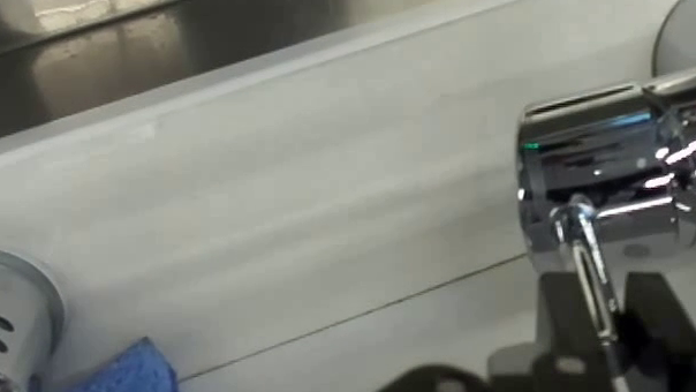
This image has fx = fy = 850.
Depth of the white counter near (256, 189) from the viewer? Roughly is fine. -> Approx. 267 millimetres
